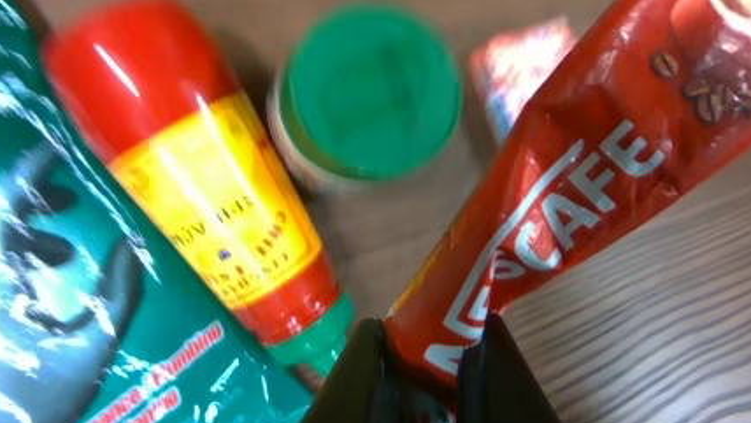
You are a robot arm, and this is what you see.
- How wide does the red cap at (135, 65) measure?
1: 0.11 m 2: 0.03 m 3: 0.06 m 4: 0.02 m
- 3
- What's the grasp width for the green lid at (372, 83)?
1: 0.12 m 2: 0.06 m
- 2
